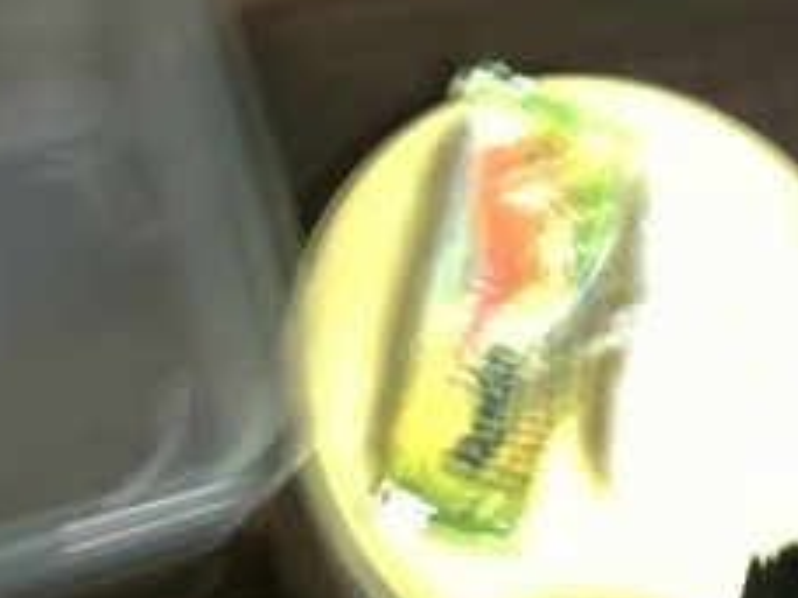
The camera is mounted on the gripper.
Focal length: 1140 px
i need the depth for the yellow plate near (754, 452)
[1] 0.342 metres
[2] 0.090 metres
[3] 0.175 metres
[1]
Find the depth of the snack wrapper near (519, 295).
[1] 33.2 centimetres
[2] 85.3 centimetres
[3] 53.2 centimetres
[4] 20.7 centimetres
[1]
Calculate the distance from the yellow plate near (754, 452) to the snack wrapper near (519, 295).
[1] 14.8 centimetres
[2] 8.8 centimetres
[2]
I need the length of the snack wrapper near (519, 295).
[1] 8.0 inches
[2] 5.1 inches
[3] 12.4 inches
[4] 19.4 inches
[2]
